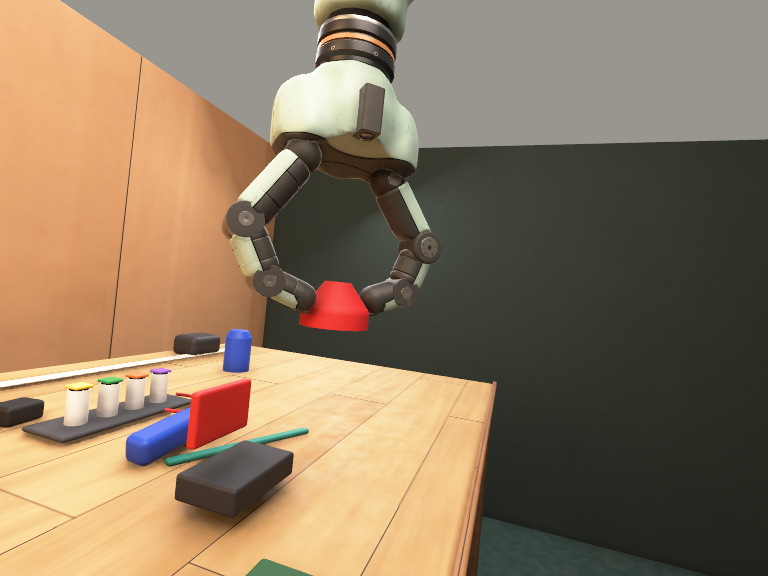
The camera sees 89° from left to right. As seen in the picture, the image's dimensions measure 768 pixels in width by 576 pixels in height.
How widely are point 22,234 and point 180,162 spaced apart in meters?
0.670

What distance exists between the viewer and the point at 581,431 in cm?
180.6

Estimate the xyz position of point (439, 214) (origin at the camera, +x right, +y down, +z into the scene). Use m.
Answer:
(0.293, -0.388, 2.055)

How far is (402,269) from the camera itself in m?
0.315

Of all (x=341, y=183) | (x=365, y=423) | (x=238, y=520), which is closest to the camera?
(x=238, y=520)

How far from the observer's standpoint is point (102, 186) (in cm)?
137.0

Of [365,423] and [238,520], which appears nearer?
[238,520]

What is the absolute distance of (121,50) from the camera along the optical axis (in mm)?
1392

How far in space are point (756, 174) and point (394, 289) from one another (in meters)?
2.115

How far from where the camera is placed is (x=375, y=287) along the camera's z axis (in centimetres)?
30.9

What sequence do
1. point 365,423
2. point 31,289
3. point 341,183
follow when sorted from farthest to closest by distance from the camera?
point 341,183 → point 31,289 → point 365,423

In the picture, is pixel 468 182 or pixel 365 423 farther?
pixel 468 182

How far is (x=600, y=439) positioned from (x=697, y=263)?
887 millimetres

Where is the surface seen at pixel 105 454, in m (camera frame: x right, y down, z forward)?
(-0.367, 0.219, 0.513)

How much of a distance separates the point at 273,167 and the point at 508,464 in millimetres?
2012

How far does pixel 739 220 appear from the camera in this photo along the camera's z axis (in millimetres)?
1658

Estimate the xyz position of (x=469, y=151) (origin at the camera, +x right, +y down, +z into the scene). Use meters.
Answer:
(0.444, -0.708, 2.022)

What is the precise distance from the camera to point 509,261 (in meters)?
1.937

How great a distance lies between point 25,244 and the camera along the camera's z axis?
3.838 feet

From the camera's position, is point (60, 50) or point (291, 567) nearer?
point (291, 567)

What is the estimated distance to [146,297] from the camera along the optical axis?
1.575m

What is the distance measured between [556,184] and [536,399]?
104.2cm

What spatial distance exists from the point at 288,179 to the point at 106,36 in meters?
1.614
